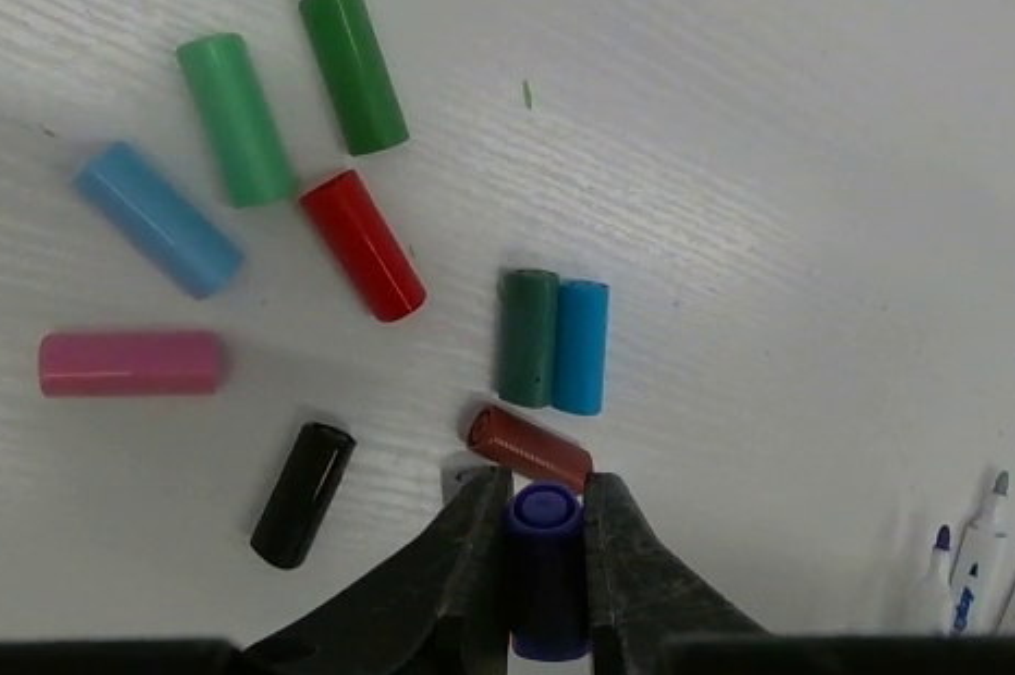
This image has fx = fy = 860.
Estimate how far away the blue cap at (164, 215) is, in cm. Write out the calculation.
Actual size ~ 1.3 cm
Edges: (135, 246), (183, 196)
Size in the image = sqrt((183 - 135)**2 + (246 - 196)**2) = 69 px
Distance = focal length * actual size / size in the image = 860 * 1.3 / 69 = 16.2 cm
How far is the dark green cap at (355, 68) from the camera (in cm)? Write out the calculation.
Actual size ~ 1.2 cm
Edges: (323, 80), (383, 59)
Size in the image = sqrt((383 - 323)**2 + (80 - 59)**2) = 64 px
Distance = focal length * actual size / size in the image = 860 * 1.2 / 64 = 16.1 cm
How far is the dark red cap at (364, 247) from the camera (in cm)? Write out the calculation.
Actual size ~ 3.0 cm
Edges: (326, 183), (404, 314)
Size in the image = sqrt((404 - 326)**2 + (314 - 183)**2) = 152 px
Distance = focal length * actual size / size in the image = 860 * 3.0 / 152 = 17.0 cm
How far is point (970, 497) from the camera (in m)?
0.277
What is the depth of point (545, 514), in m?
0.124
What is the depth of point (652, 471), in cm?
22.3
